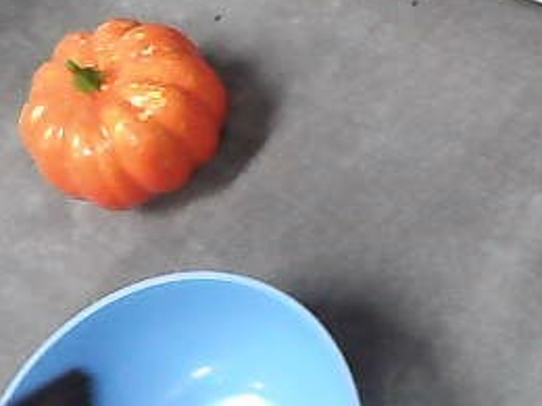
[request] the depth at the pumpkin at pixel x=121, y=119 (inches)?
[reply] 14.8 in
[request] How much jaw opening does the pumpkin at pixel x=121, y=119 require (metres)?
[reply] 0.081 m
